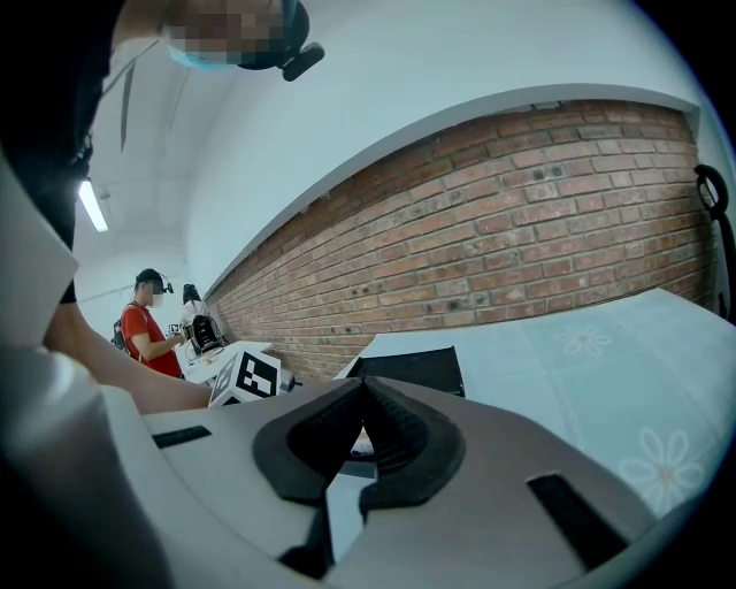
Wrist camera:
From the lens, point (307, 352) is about 108.7 cm away.
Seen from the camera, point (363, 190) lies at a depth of 63.3 cm.
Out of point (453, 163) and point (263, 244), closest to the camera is point (453, 163).
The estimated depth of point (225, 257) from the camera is 117.9 cm.
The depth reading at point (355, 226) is 69.2 cm.
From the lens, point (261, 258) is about 110.9 cm away.
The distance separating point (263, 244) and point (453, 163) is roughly 116.0 cm.
